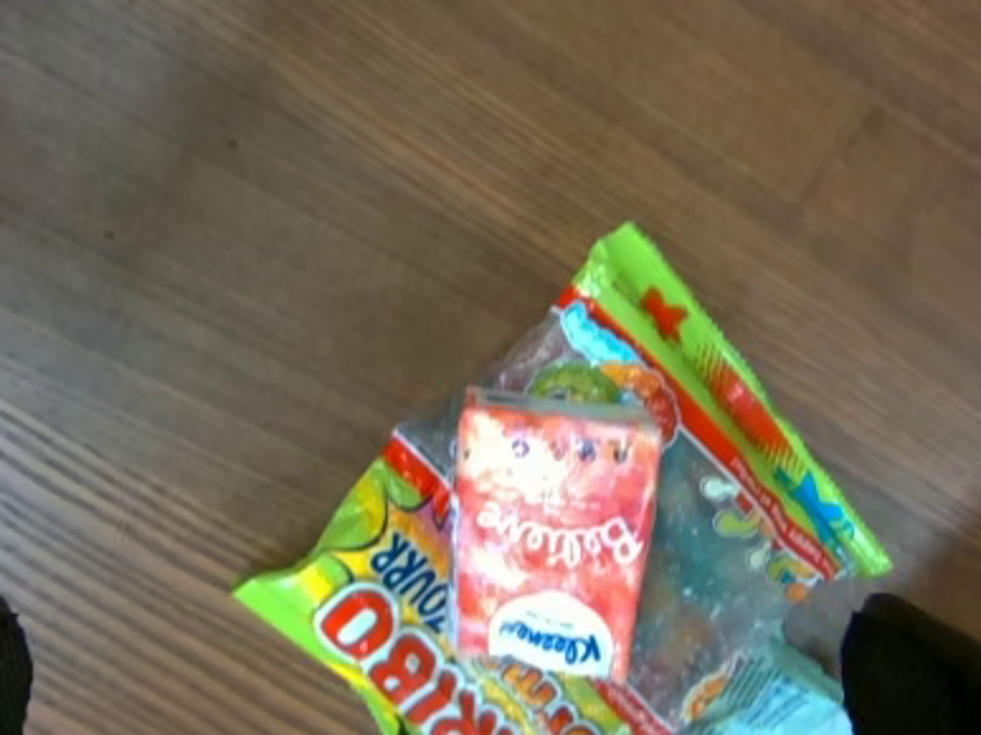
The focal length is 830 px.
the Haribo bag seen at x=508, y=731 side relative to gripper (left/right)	right
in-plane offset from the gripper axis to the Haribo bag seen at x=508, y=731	21 millimetres right, 146 millimetres down
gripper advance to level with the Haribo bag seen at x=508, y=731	106 millimetres
